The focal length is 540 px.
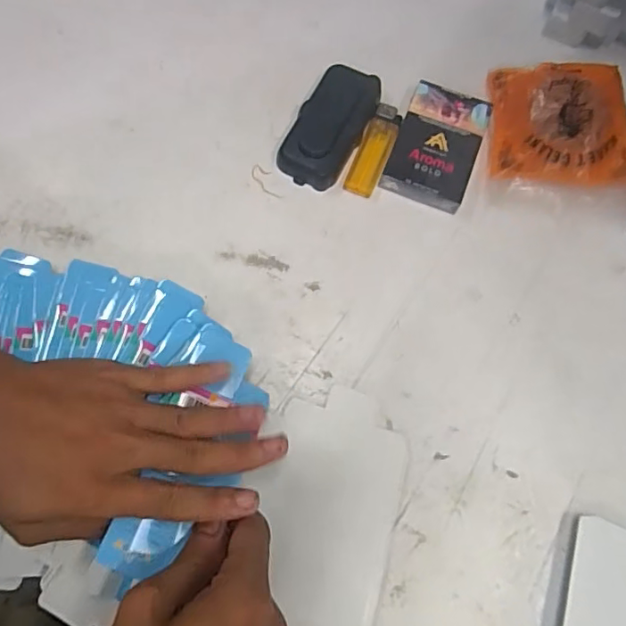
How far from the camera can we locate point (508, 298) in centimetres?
39.9

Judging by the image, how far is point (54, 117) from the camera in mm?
413

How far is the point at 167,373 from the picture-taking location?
317mm

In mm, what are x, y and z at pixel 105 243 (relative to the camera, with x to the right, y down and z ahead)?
(-158, -55, 389)

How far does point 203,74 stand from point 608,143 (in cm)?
32.5

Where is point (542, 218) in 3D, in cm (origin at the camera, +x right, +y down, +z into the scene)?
(16.7, -7.4, 40.7)

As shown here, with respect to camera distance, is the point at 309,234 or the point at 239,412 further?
the point at 309,234

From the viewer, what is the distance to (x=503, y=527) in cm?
36.3

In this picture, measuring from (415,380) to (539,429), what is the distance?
0.083m

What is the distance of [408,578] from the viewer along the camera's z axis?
35.2 centimetres

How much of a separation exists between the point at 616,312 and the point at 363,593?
0.254m

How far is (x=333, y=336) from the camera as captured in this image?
38.4 centimetres

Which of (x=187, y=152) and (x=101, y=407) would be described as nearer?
(x=101, y=407)

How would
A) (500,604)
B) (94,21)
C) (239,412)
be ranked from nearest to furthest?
(239,412), (500,604), (94,21)

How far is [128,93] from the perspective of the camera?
42.2cm

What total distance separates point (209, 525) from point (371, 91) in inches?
12.93

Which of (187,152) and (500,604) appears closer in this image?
(500,604)

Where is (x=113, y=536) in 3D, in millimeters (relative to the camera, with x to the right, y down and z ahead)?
(-107, 113, 299)

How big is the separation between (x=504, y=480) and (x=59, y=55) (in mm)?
474

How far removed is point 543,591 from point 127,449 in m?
0.253

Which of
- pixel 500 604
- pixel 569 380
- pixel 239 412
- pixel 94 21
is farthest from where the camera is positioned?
pixel 94 21

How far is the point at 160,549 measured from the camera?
30.4 centimetres

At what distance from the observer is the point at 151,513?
0.291m
